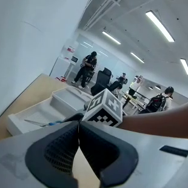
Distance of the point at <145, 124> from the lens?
It's 7.6 inches away.

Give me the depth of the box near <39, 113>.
Roughly 12.9 inches.

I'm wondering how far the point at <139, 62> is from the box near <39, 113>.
Close to 237.1 inches.

